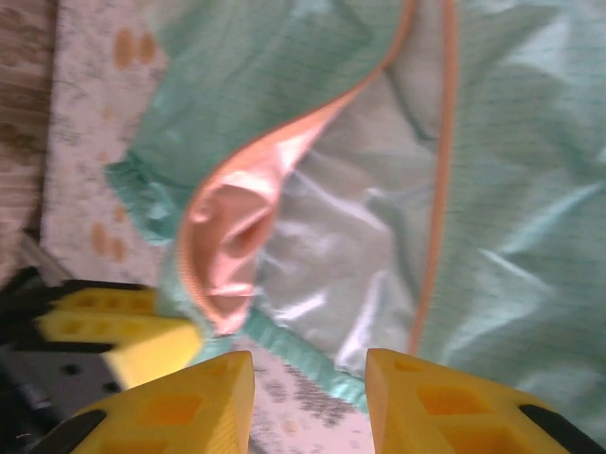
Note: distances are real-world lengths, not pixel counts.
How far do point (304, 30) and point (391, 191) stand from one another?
113mm

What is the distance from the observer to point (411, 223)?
0.671ft

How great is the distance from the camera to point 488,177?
0.532ft

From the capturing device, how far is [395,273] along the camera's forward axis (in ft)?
0.694

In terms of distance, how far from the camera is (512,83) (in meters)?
0.153

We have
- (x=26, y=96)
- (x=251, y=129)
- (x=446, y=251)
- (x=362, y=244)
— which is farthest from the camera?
(x=26, y=96)

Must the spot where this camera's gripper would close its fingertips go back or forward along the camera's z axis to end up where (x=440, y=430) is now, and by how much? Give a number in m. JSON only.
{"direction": "back", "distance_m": 0.035}

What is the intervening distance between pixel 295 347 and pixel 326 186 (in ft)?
0.375

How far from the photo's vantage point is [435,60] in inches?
7.11

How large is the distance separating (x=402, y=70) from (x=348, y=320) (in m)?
0.148

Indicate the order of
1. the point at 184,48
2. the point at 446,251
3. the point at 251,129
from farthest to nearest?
1. the point at 184,48
2. the point at 251,129
3. the point at 446,251

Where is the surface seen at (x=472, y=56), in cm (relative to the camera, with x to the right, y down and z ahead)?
(7.5, -7.7, 16.5)

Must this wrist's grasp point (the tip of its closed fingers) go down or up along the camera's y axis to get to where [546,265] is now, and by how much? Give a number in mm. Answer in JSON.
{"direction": "up", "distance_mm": 20}

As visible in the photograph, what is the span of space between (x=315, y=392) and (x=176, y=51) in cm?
27.6

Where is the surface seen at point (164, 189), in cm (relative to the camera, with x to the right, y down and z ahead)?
(-12.0, -3.1, 31.3)

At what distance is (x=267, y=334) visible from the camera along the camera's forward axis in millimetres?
271

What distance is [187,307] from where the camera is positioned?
16.8cm

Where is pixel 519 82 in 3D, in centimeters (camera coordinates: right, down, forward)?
(8.9, -6.0, 15.2)

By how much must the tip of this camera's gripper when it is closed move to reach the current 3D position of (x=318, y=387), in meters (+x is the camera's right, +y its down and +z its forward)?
(0.008, 0.075, 0.161)

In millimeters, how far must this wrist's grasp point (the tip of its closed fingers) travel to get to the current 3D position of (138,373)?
97

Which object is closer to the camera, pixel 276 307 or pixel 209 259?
pixel 209 259

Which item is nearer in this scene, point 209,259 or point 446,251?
point 209,259

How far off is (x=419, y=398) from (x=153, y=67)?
1.164 ft

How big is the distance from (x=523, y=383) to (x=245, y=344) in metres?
0.197

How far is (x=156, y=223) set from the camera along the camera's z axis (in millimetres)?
321

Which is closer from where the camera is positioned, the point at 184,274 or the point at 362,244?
the point at 184,274

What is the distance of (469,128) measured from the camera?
0.171m
